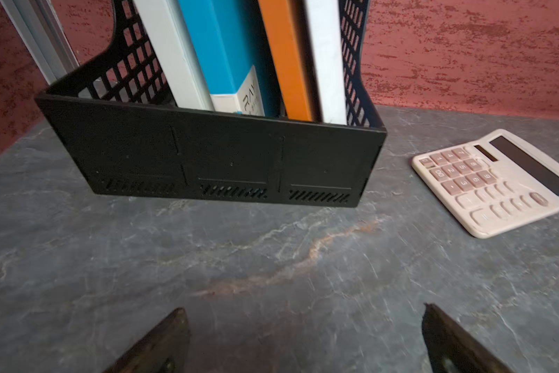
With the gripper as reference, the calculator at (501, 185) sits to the right.
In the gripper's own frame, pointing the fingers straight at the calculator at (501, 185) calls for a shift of 8.9 in to the right and 1.4 in down.
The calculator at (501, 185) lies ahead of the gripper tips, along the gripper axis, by 7.0 in.
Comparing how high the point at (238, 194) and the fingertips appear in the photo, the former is higher.
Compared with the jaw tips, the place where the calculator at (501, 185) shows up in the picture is higher.
